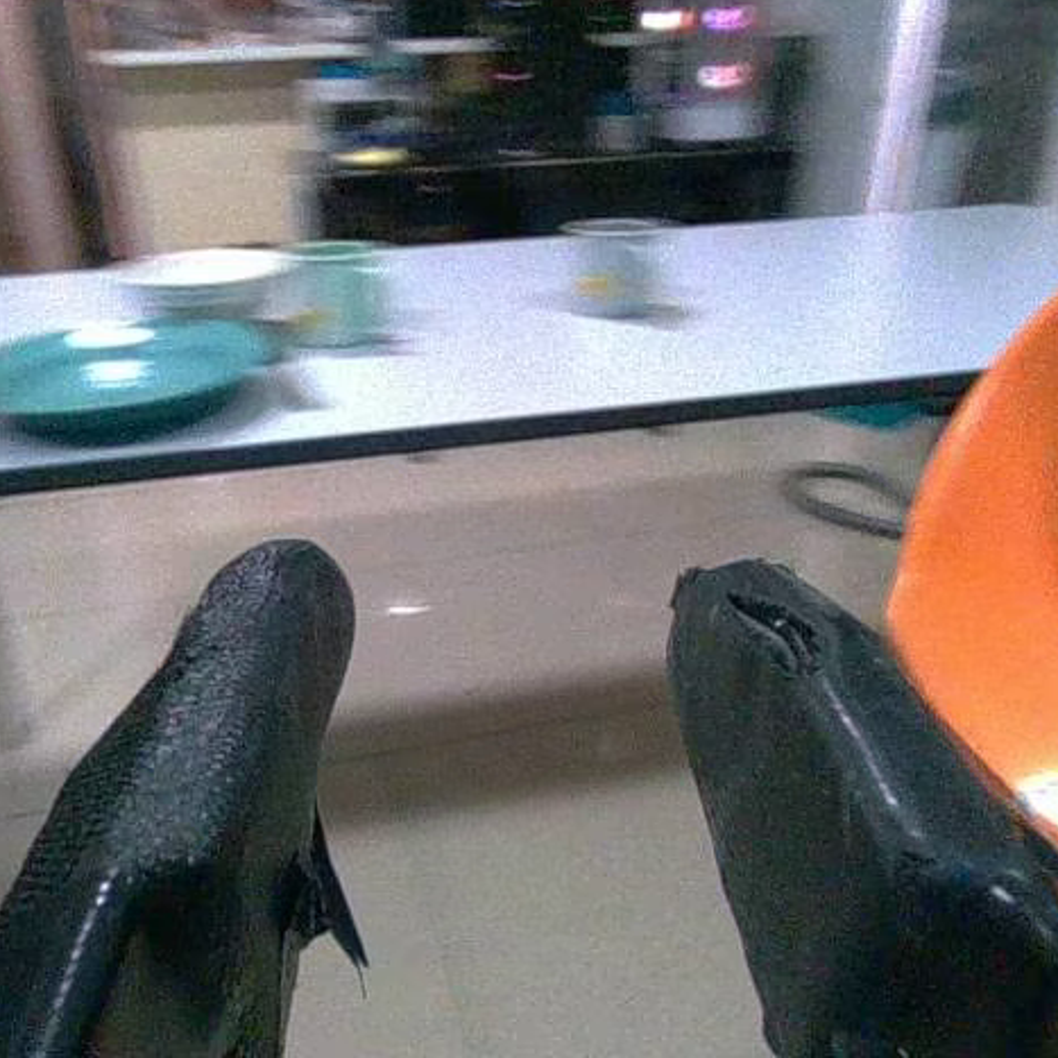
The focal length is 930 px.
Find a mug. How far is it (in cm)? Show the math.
Pixel: (338, 277)
Edges: (336, 240), (339, 344)
Apparent size = sqrt((339 - 336)^2 + (344 - 240)^2) = 104 px
Actual size ≈ 9.3 cm
Depth = focal length * actual size / apparent size = 930 * 9.3 / 104 = 83.2 cm
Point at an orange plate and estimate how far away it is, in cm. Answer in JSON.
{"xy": [1022, 587], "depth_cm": 24.9}
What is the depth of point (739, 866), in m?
0.08
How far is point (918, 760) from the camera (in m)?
0.06
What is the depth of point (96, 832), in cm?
5.7
